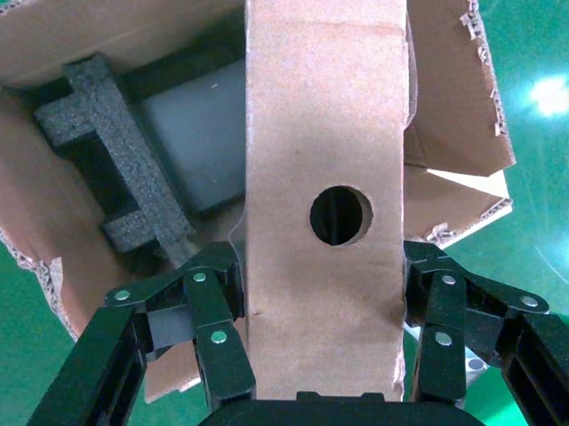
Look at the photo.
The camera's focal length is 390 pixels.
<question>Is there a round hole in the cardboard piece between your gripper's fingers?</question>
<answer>Yes, the cardboard piece has a round hole in it.</answer>
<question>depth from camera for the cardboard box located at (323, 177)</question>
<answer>around 11.9cm</answer>
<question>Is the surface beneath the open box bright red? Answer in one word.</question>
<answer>No</answer>
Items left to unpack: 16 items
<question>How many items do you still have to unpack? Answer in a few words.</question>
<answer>16 items</answer>
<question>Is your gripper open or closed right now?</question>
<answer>Your gripper is partly open, with its fingers on either side of a cardboard piece.</answer>
